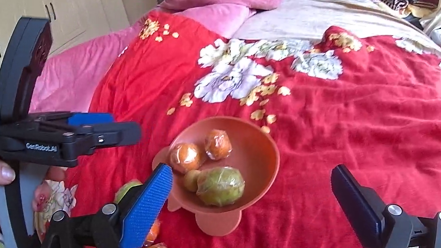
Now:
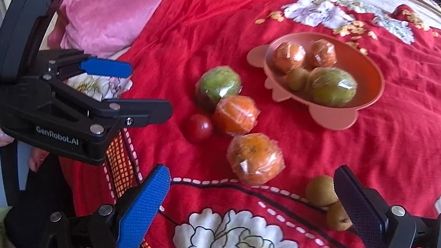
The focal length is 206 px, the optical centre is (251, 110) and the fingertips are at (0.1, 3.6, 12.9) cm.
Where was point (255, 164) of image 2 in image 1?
out of view
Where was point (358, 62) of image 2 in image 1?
[258, 140]
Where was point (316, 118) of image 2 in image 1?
[201, 227]
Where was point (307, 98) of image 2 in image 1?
[198, 203]
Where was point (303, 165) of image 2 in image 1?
out of view
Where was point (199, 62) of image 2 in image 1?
[121, 172]
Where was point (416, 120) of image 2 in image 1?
[323, 198]
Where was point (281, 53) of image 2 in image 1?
[173, 159]
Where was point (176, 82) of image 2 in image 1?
[104, 196]
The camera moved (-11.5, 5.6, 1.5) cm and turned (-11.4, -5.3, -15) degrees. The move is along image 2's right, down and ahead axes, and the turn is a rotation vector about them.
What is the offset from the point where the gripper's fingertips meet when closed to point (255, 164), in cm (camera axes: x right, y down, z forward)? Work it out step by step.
Same point in image 1: out of view, so can't triangulate
Depth by eye ≈ 15.0 cm
Right of the camera = (x - centre x) × depth / focal length = (255 - 251) × 15.0 / 206 = 0.3 cm
Down from the camera = (y - centre y) × depth / focal length = (164 - 110) × 15.0 / 206 = 3.9 cm
Offset = (right, down, depth) - fingertips = (0.3, 3.9, 15.0) - (0.1, 3.6, 12.9) = (0.2, 0.3, 2.1) cm
Would the fingertips close on that exact spot? no
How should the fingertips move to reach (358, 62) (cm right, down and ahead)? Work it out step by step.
Same point in image 1: (258, 140)
Lens distortion: too large to triangulate
Depth by eye ≈ 23.9 cm
Right of the camera ≈ 14.2 cm
Down from the camera ≈ -6.4 cm
Offset = (right, down, depth) - fingertips = (14.2, -6.4, 23.9) - (0.1, 3.6, 12.9) = (14.1, -10.0, 11.0) cm
Would the fingertips close on that exact spot? no
